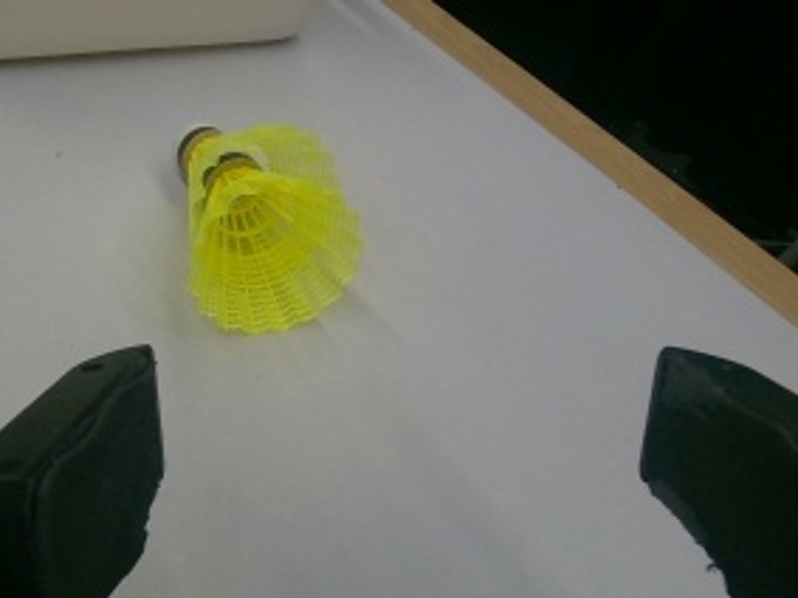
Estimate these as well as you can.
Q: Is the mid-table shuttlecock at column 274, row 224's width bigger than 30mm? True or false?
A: true
